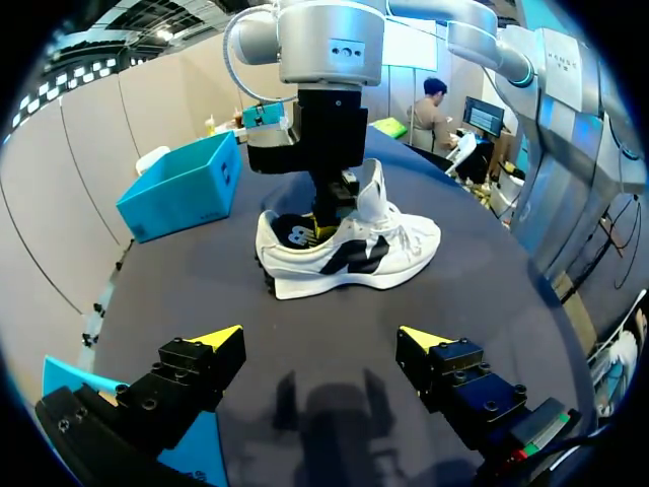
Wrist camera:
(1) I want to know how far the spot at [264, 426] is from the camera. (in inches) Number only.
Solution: 7.0
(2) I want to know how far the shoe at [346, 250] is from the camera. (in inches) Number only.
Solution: 10.4
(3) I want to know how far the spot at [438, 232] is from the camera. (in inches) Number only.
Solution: 12.3
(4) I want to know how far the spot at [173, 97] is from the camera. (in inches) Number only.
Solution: 61.3
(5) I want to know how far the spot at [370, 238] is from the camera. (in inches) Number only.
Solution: 10.7
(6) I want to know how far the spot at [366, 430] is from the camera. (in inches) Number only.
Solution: 6.8
